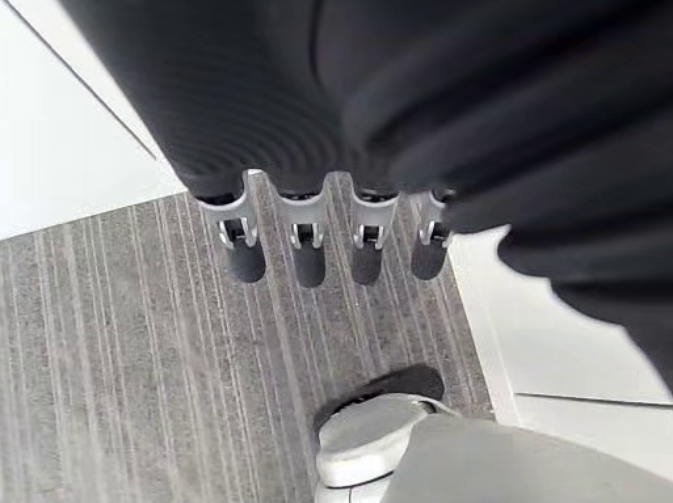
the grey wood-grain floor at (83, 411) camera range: 555 mm
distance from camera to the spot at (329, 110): 71 mm
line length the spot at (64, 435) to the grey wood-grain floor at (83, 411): 40 mm
